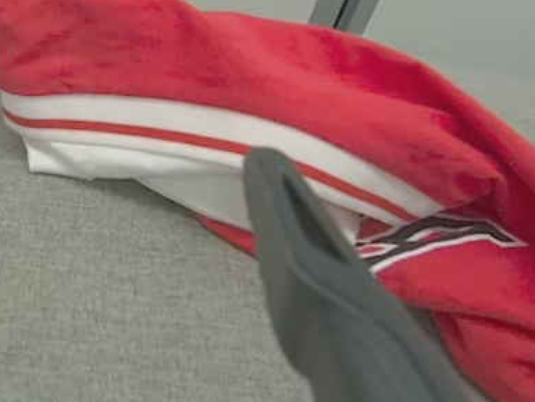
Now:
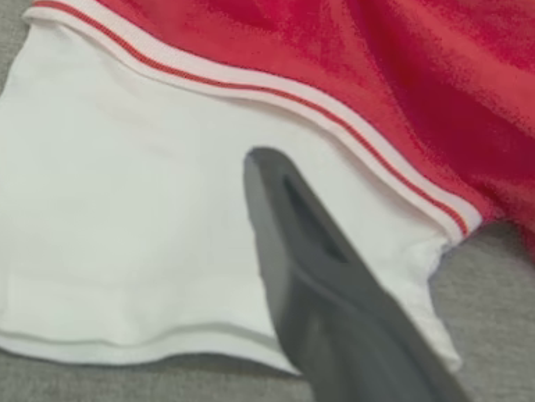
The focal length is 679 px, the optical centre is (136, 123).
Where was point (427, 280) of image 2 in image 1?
hidden
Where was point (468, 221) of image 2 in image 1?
hidden
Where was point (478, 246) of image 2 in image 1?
hidden
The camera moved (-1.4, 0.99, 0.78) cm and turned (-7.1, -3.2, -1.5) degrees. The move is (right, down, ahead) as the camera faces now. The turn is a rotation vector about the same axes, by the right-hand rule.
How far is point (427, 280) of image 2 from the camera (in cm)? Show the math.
Match in image 1: hidden, so can't triangulate
Depth by eye ≈ 18.8 cm
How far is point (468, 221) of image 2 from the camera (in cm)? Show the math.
Match in image 1: hidden, so can't triangulate
Depth by eye ≈ 19.3 cm
